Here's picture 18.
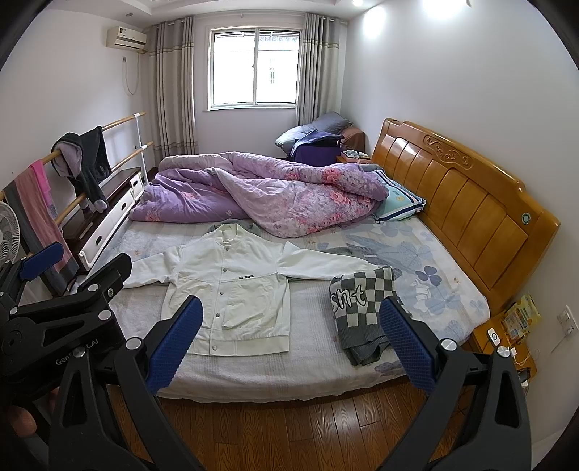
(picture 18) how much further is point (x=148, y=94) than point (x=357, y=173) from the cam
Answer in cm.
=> about 110.2 centimetres
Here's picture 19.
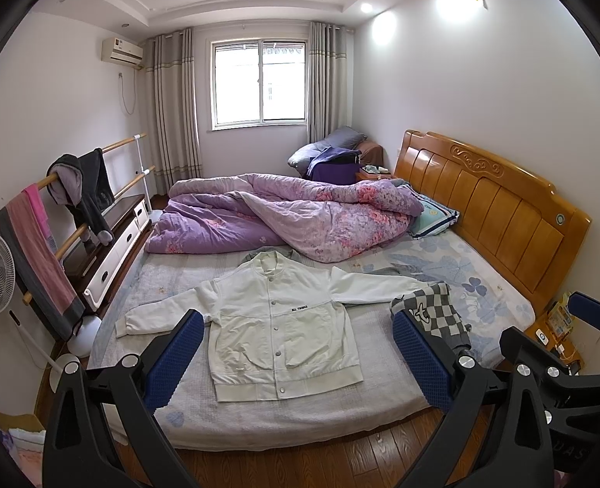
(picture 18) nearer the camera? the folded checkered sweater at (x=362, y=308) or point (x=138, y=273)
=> the folded checkered sweater at (x=362, y=308)
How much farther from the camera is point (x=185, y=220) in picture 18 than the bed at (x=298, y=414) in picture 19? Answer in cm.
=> 58.1 centimetres
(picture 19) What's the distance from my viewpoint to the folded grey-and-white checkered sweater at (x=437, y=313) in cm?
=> about 65.4 centimetres
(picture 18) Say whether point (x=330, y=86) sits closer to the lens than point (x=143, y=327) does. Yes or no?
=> no
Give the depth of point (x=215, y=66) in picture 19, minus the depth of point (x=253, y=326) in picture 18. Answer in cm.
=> 165.7 centimetres
